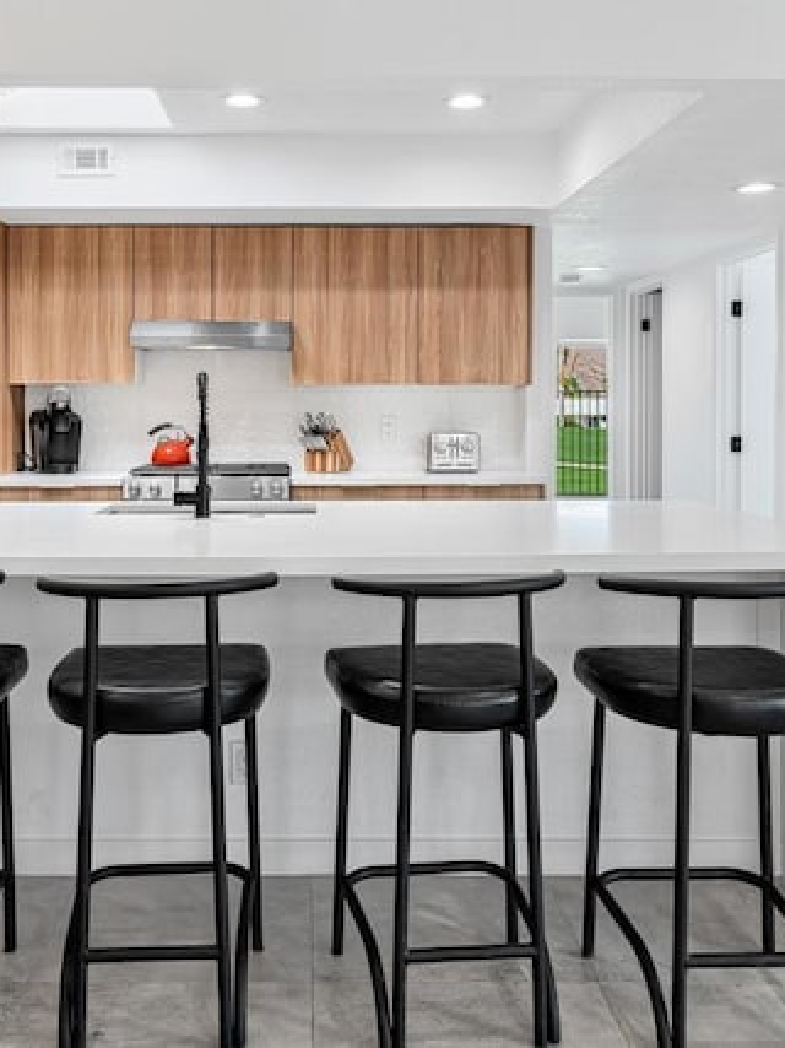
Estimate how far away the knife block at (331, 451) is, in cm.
649.2
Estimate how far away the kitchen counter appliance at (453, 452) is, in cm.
652.3
